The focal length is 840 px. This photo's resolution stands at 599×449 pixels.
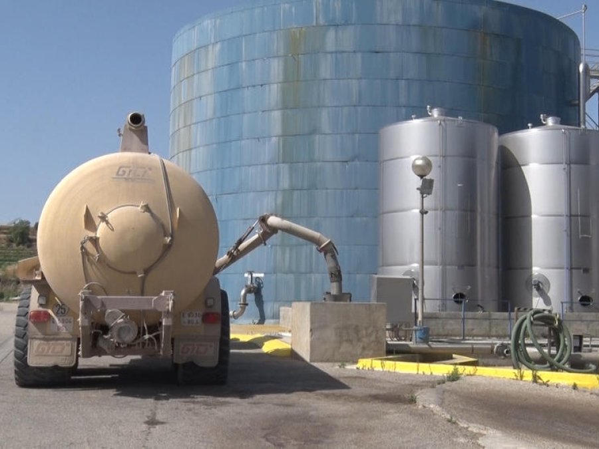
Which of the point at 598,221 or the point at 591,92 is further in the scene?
the point at 591,92

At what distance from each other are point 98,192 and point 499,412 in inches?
229

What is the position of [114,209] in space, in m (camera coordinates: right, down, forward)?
(-2.40, -0.19, 11.05)

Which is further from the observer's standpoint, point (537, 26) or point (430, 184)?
point (537, 26)

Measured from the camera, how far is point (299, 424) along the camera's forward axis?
9125 mm

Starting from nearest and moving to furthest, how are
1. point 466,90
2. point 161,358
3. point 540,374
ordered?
point 540,374 → point 161,358 → point 466,90

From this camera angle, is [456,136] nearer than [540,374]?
No

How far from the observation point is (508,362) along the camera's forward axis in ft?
58.7

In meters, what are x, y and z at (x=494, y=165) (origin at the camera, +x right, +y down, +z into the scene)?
(6.20, -1.89, 26.58)

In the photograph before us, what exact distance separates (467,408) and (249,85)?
972 inches

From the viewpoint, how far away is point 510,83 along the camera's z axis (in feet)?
107

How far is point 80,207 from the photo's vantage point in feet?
36.5

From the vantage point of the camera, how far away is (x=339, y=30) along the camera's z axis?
31.9 metres

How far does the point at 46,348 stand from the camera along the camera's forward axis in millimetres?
11355

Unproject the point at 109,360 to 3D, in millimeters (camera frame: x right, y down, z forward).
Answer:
(-3639, 2616, 16292)

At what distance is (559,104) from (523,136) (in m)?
8.19

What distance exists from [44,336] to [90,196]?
1991mm

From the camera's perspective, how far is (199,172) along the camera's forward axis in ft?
115

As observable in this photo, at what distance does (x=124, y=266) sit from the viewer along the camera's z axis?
10916 mm

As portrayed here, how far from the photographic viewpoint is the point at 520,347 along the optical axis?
14415mm

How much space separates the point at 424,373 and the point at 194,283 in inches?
189

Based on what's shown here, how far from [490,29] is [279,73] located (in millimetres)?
8321

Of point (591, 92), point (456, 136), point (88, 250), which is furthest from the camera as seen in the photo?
point (591, 92)
